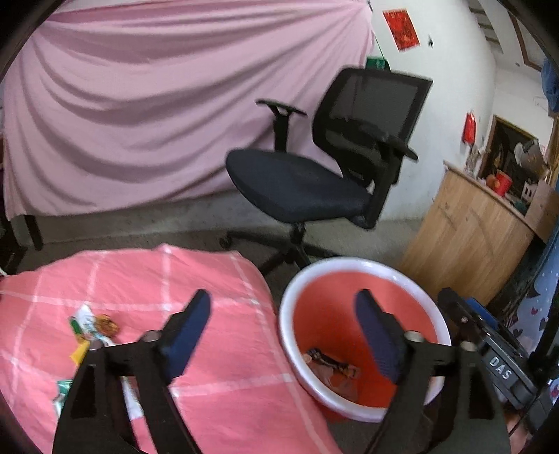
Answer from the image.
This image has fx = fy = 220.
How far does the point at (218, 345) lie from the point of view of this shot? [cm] ~18.1 cm
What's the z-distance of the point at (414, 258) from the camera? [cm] ~70.6 cm
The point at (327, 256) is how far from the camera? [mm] ~928 mm
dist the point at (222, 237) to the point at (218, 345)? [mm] ~898 mm
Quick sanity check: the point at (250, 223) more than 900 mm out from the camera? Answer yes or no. yes
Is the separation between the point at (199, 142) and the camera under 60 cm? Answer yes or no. no
